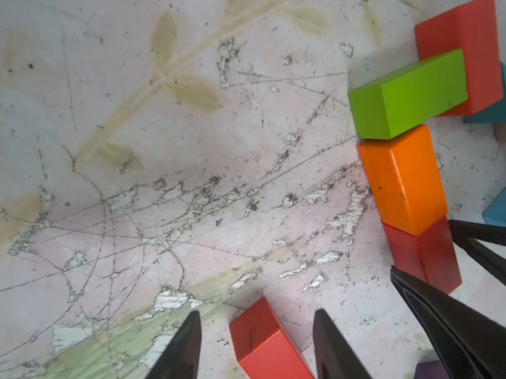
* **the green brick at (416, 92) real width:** 3 centimeters
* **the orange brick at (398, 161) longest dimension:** 6 centimeters
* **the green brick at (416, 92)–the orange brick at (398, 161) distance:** 4 centimeters
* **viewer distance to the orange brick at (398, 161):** 15 centimeters
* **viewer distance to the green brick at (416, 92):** 14 centimeters
